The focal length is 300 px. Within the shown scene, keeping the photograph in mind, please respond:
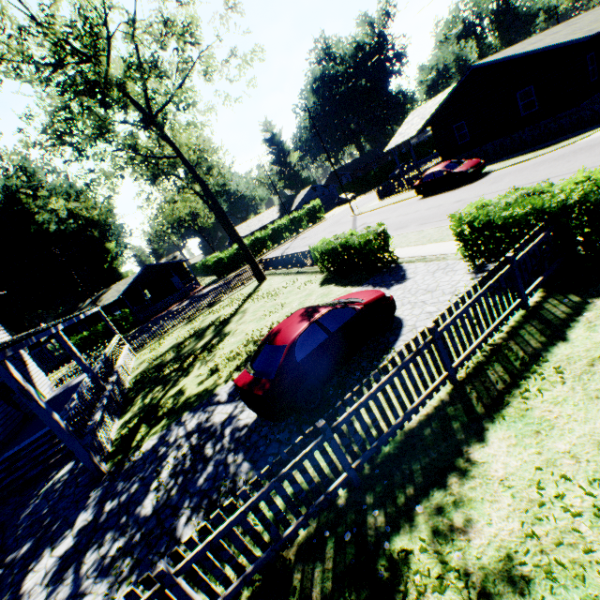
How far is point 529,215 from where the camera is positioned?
6.90 m

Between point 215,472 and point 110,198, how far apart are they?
67768mm

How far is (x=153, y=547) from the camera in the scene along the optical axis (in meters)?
5.49

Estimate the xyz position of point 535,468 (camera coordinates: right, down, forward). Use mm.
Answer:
(2897, 2067, 3686)

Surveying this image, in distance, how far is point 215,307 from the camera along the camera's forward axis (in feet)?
80.1

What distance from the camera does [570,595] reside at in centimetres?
271

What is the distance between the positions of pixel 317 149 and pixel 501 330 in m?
77.8

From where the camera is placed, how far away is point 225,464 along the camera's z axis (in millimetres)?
6582

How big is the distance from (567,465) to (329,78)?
273 ft

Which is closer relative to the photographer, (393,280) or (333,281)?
(393,280)

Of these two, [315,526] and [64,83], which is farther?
[64,83]

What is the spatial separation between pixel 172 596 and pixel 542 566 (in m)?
4.08

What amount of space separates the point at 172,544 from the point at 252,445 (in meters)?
2.13

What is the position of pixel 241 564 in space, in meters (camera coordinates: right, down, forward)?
(-0.77, 3.50, 3.96)

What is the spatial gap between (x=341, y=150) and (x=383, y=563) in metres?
84.4

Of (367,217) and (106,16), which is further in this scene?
(367,217)

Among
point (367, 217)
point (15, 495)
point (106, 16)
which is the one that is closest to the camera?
point (15, 495)

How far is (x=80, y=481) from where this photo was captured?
30.0 feet

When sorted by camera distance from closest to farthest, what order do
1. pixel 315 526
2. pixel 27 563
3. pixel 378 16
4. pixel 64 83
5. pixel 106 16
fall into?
pixel 315 526 < pixel 27 563 < pixel 106 16 < pixel 64 83 < pixel 378 16

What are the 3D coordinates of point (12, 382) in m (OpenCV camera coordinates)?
(-7.43, 2.14, 7.75)

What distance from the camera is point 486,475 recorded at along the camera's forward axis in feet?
12.8

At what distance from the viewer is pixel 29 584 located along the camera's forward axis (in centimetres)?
621

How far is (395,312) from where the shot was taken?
8500 millimetres
